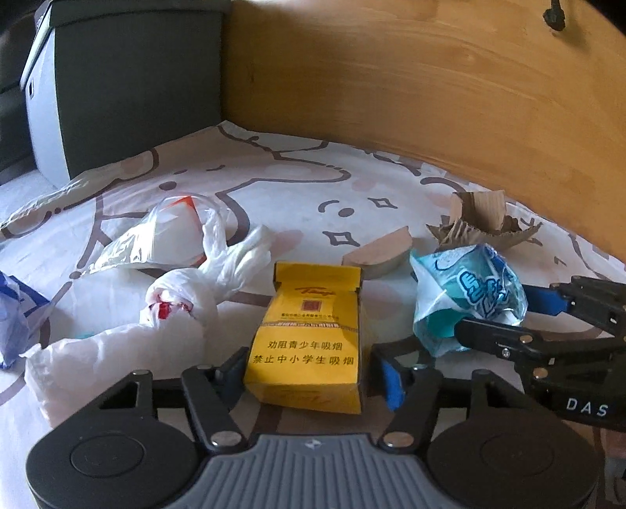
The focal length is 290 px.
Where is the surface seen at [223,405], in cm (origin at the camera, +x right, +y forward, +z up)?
(-2.5, 7.5, -3.4)

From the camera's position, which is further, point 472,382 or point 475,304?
point 475,304

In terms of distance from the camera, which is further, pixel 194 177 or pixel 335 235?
pixel 194 177

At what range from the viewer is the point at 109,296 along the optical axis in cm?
18.9

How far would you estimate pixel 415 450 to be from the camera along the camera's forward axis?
2.22 inches

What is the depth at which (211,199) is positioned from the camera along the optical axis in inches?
12.36

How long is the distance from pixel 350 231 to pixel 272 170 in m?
0.192

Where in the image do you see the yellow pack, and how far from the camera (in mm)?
(308, 340), 134 mm

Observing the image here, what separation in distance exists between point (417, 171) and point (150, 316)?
16.03 inches

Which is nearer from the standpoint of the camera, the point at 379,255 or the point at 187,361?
the point at 187,361

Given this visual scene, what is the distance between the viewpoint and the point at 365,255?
0.757 ft

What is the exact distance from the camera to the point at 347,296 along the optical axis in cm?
15.8

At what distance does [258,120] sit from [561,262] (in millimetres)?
587

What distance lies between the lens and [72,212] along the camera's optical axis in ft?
0.970

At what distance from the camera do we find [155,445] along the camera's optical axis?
5.3cm

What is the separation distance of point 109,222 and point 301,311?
0.274m

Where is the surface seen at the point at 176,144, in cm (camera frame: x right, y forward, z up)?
(-25.5, 45.7, 26.4)

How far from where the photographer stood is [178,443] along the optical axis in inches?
2.17
